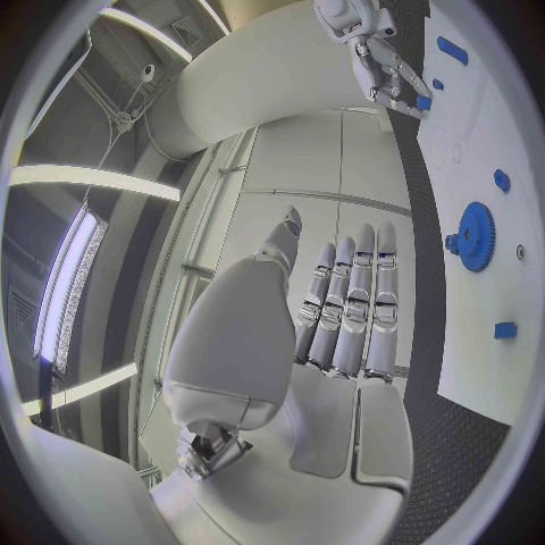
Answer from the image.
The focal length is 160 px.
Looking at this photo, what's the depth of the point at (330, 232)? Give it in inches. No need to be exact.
It's roughly 37 inches from the lens.
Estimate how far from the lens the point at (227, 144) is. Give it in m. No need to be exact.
Somewhere near 2.08 meters.
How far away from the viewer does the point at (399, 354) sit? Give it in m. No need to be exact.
About 0.68 meters.
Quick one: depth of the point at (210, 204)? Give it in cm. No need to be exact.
It's 197 centimeters away.
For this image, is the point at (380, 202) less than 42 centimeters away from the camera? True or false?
False.
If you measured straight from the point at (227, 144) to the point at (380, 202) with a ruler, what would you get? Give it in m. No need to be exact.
My estimate is 2.32 meters.
